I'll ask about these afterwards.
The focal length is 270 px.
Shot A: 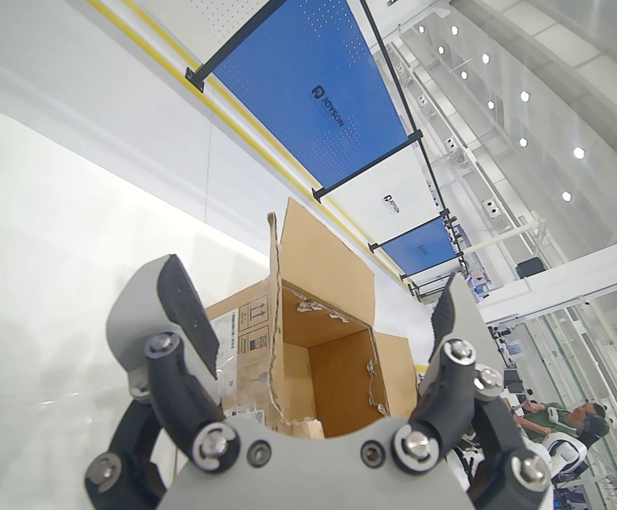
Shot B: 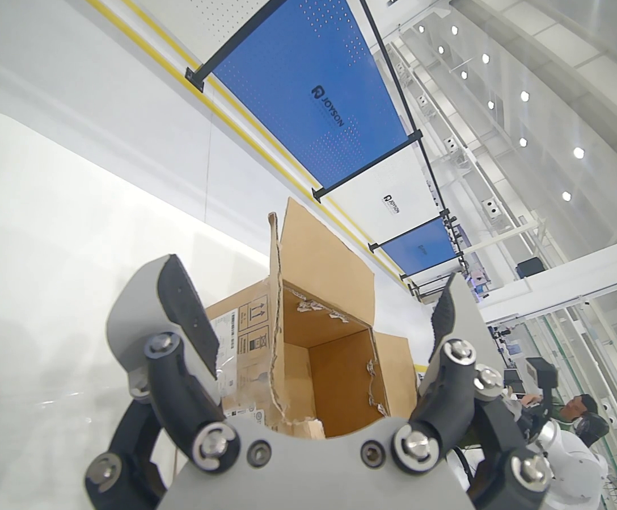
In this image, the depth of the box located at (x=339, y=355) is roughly 56 cm.
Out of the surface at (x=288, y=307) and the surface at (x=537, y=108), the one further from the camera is the surface at (x=537, y=108).
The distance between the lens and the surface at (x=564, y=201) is 656 cm.
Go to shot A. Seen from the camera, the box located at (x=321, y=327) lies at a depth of 51 cm.
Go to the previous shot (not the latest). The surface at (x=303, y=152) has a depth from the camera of 241 cm.
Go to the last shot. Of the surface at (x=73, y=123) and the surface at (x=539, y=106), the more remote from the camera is the surface at (x=539, y=106).
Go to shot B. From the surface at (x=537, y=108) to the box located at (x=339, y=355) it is 960 cm.
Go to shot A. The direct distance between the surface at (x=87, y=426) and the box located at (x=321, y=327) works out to 36 cm.
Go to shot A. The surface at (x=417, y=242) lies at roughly 394 cm from the camera.
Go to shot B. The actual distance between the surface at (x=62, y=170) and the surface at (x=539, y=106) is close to 984 cm.
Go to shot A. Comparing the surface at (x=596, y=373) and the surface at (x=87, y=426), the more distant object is the surface at (x=596, y=373).
